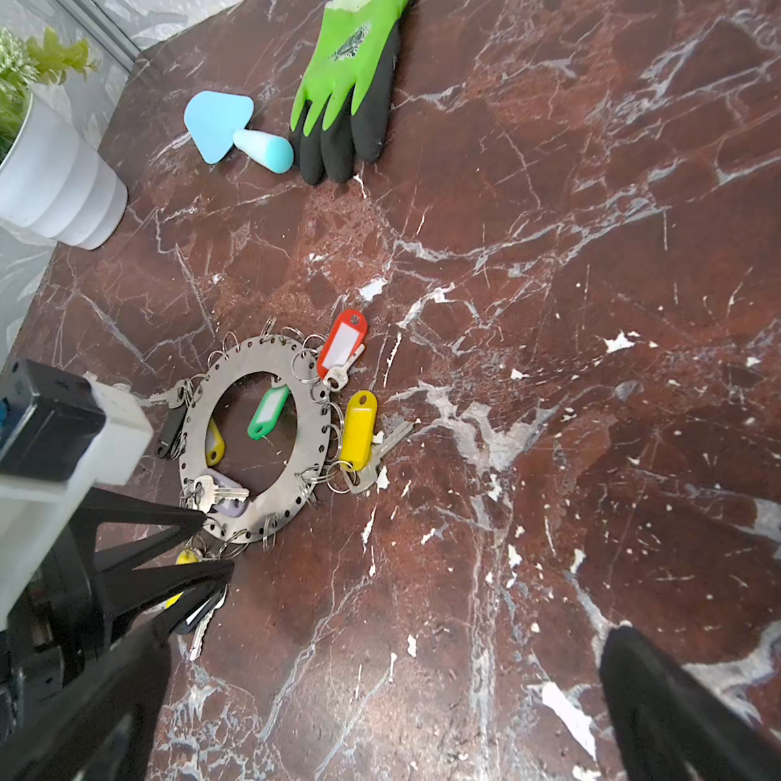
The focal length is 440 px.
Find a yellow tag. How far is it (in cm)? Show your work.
Location: (362, 408)
Edges: (352, 471), (364, 390)
Size in the image = √((364 - 352)² + (471 - 390)²) = 82 px
True size ≈ 4.8 cm
Depth = focal length · true size / size in the image = 440 · 4.8 / 82 = 25.8 cm
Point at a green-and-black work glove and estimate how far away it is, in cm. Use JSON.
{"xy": [340, 112], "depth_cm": 34.0}
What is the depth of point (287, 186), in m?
0.39
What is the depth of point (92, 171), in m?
0.49
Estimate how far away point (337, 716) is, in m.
0.23
